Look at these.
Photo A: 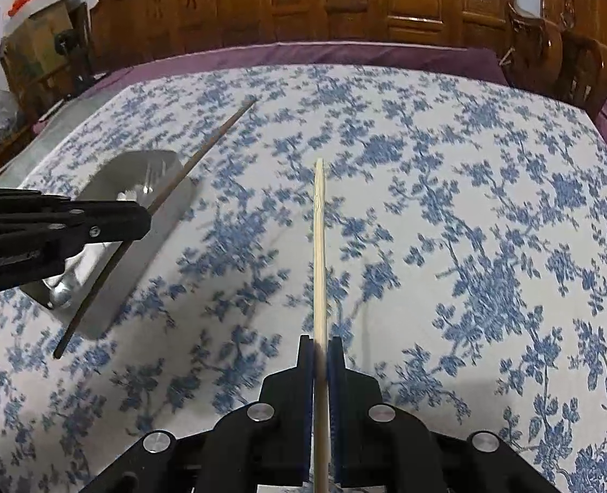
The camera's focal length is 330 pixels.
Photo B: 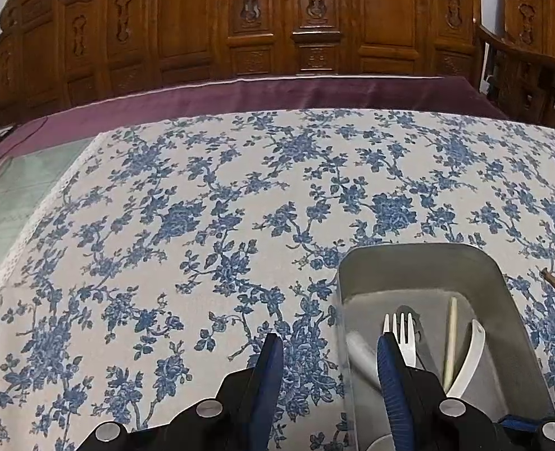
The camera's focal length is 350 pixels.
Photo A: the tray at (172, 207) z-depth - 29.7 centimeters
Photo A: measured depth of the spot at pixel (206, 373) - 22.3 centimeters
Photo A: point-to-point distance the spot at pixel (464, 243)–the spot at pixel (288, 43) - 110.1 centimeters
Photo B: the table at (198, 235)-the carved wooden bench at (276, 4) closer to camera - the table
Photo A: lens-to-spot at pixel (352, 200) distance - 31.5 centimeters
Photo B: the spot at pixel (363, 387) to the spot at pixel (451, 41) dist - 122.7 centimeters
